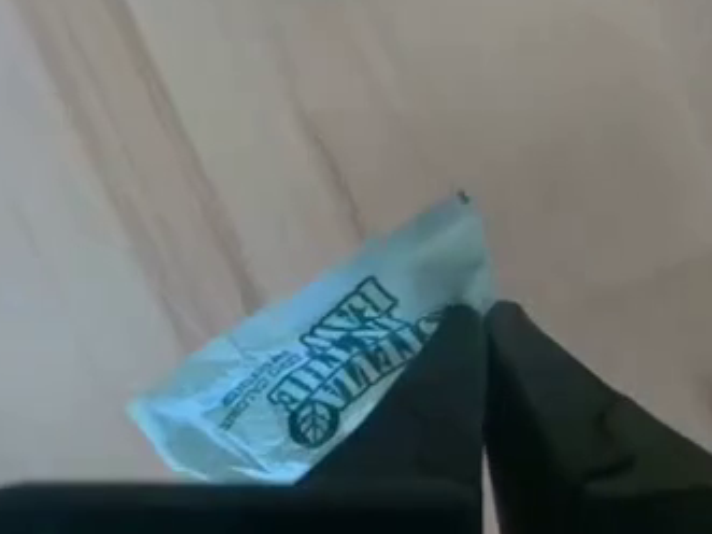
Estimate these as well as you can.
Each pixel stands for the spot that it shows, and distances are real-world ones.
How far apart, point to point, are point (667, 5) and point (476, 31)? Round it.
4 cm

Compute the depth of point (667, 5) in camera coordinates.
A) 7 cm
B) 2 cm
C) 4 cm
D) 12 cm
D

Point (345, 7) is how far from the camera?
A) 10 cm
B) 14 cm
B

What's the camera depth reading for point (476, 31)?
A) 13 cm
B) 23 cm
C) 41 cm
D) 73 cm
A

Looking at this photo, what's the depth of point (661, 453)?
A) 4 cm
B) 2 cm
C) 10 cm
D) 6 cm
D

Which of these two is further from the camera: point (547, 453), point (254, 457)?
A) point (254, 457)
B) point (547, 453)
A

